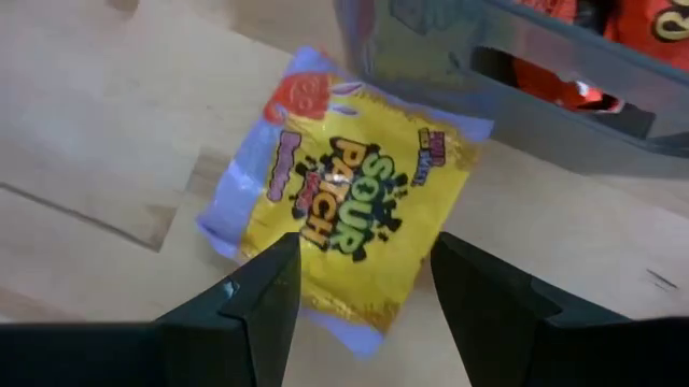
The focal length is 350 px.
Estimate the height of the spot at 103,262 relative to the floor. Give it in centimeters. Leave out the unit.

0.0

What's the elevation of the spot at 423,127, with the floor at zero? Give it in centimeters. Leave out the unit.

2.0

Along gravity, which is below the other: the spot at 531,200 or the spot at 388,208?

spot at 531,200

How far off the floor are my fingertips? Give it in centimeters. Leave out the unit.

2.8

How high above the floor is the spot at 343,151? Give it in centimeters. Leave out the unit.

1.7

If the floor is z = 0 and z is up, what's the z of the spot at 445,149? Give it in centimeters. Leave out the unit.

2.4

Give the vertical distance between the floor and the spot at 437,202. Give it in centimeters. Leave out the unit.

2.6

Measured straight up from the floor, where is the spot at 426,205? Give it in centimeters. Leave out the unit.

2.6

